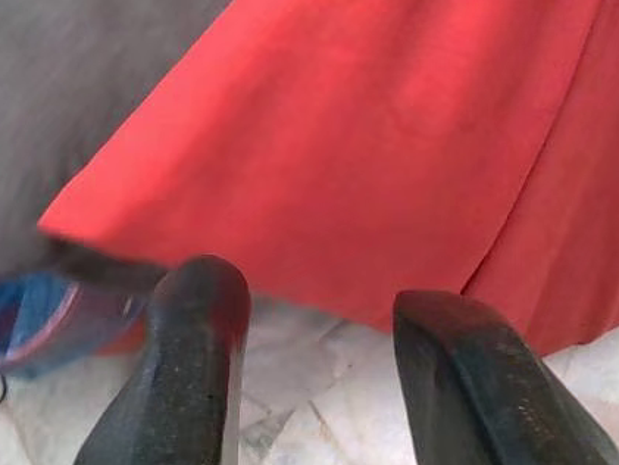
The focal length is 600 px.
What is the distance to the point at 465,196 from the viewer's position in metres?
0.331

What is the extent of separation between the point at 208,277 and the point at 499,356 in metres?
0.042

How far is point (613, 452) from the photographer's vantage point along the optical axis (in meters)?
0.061

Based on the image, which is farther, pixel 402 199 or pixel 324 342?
pixel 324 342

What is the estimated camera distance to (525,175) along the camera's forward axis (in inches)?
13.16

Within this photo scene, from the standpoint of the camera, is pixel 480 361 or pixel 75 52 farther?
pixel 75 52

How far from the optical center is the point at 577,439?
6.0 cm

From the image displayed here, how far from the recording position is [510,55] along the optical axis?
284 millimetres

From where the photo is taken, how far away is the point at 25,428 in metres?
0.917

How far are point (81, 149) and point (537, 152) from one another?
0.794ft

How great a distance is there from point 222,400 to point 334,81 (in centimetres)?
22.6

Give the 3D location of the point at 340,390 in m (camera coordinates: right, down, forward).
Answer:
(0.040, 0.208, 0.783)

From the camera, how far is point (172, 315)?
7.6 centimetres

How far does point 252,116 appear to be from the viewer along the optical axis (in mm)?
276

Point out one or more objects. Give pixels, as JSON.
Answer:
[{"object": "pillow", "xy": [462, 122]}]

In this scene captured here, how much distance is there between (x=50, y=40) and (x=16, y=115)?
0.147 ft

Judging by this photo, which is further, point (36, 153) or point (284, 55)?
point (36, 153)

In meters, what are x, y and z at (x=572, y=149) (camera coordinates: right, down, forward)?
(0.141, -0.044, 0.334)
